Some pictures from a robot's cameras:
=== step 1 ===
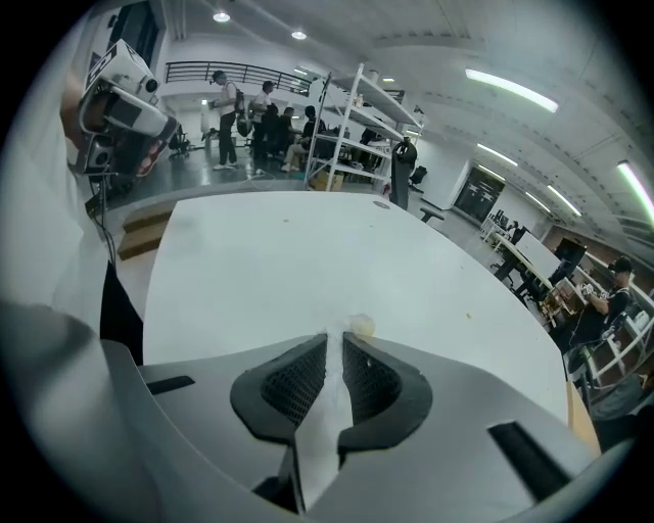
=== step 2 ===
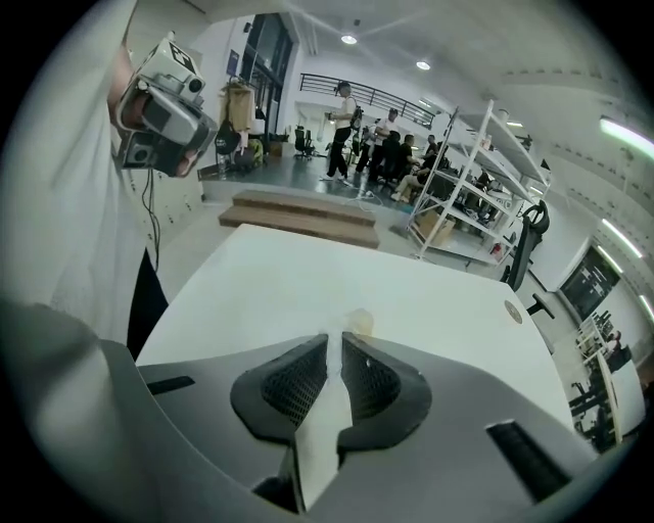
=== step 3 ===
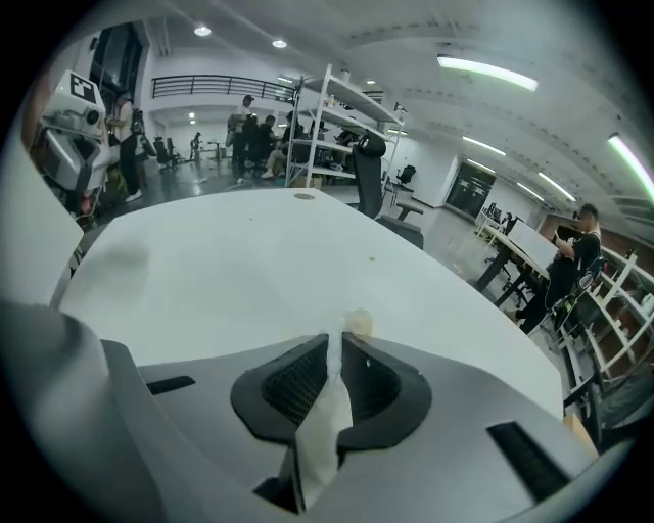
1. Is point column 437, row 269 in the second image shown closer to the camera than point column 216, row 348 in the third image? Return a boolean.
False
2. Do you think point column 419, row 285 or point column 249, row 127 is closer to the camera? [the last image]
point column 419, row 285
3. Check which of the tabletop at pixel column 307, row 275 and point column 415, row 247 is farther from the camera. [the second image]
point column 415, row 247
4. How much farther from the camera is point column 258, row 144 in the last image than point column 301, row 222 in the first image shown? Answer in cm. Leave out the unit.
216.1
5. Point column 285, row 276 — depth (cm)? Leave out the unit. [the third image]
16.5
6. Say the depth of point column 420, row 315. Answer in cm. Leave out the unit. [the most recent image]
15.5
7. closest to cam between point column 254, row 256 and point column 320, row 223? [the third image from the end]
point column 254, row 256
